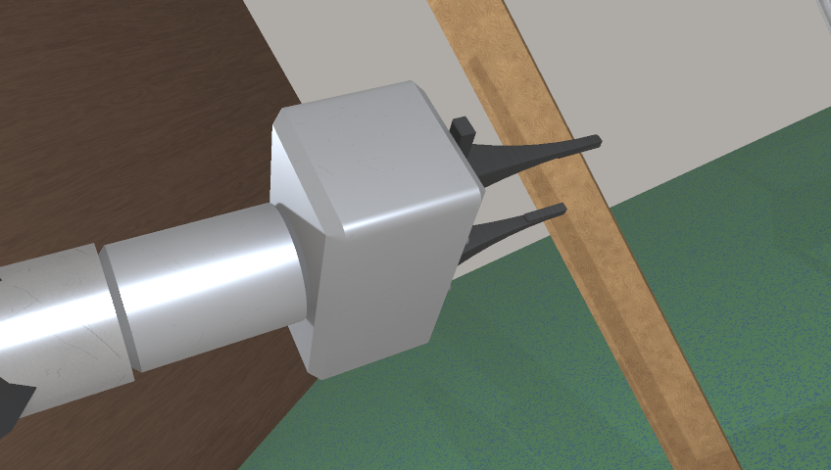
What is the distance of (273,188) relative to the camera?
304 mm

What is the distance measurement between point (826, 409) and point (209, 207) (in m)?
3.00

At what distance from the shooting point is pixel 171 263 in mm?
273

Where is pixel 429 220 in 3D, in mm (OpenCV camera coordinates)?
(5, -5, 269)

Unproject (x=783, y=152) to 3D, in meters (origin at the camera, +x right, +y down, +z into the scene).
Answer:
(1.701, -0.383, 3.765)

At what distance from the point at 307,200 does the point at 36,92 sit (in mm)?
3600

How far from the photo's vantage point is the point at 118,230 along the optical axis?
3.54 meters

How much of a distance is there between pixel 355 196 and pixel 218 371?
11.889 ft

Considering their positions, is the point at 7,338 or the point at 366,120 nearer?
the point at 7,338

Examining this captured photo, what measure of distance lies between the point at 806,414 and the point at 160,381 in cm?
251.7

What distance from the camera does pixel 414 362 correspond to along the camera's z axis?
3.71 m

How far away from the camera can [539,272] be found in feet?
13.09

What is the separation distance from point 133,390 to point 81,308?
328.0 cm

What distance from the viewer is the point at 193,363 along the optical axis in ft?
11.87

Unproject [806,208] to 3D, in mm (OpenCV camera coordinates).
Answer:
(1452, -100, 3028)

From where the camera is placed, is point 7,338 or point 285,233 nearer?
point 7,338

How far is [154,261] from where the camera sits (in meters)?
0.27

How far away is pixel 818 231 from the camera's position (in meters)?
2.78

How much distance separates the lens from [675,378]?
1346 mm
